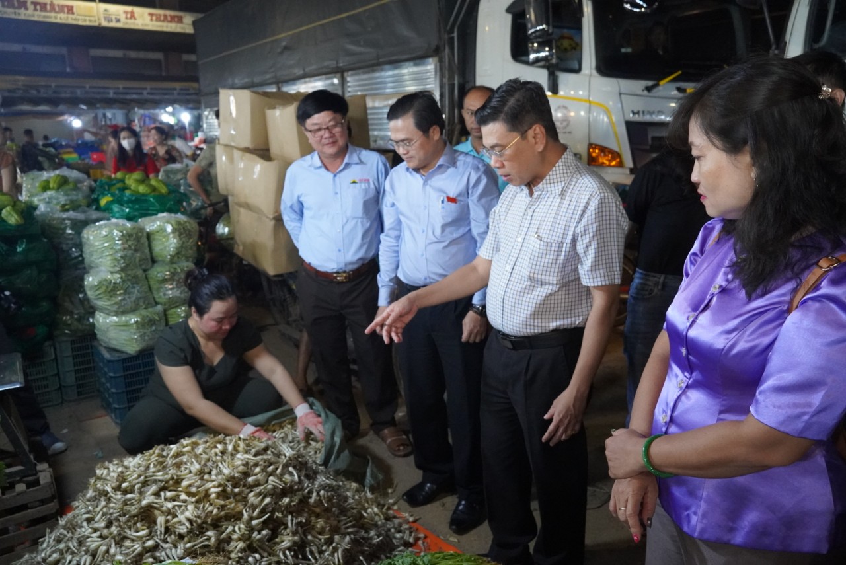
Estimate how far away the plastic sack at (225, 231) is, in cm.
558.6
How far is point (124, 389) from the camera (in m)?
3.945
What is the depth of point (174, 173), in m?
6.340
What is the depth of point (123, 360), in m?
3.928
